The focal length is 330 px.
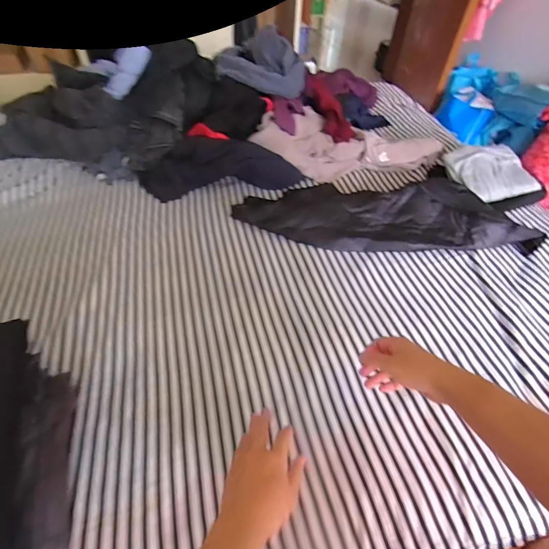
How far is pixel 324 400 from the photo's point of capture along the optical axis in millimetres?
563

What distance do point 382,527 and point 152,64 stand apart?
42.31 inches

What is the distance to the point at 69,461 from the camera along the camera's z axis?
0.497m

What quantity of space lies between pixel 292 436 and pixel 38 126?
3.398 feet

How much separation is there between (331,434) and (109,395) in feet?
1.266

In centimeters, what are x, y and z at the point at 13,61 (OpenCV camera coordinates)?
(-126.8, -103.4, 159.7)

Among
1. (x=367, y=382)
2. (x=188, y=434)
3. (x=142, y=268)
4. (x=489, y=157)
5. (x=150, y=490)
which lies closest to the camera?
(x=150, y=490)

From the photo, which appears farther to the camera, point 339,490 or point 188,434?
point 188,434

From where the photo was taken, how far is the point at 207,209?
0.902 meters

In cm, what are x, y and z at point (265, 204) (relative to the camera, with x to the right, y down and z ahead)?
(-2.6, -19.0, 89.1)

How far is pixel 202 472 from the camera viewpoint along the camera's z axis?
1.607 feet

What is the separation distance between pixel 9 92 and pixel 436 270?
2.108 m

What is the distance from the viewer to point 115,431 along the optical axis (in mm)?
531

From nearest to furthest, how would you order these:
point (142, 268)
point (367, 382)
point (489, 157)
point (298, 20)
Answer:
point (367, 382) < point (142, 268) < point (489, 157) < point (298, 20)

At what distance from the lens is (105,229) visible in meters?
0.861

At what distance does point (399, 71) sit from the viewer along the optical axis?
2.415 metres

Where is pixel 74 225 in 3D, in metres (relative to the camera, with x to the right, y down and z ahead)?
(-0.536, -0.132, 0.878)

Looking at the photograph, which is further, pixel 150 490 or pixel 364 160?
pixel 364 160

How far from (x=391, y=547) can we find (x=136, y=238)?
2.574 ft

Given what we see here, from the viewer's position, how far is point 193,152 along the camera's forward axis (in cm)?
81.6

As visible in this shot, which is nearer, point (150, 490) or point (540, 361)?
point (150, 490)

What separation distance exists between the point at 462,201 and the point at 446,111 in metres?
1.266

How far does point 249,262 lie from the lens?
2.555ft
